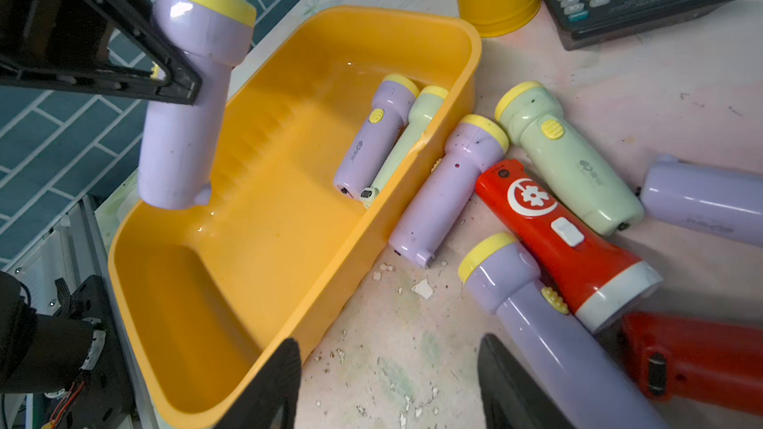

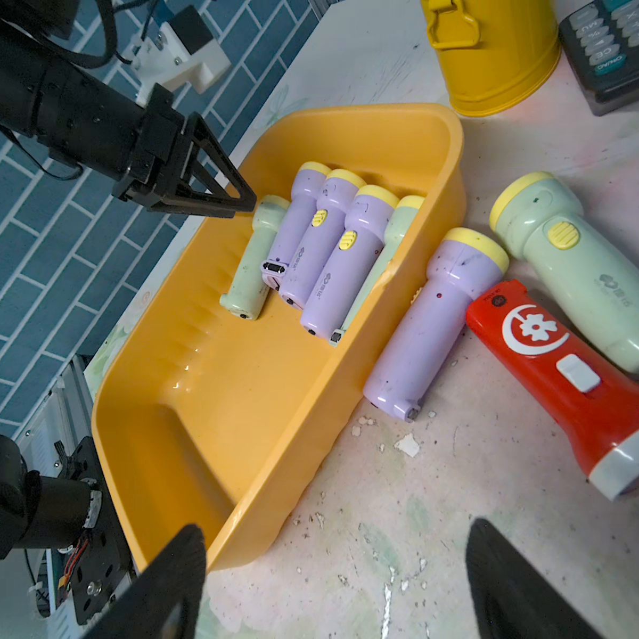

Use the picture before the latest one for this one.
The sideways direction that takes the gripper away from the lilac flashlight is right.
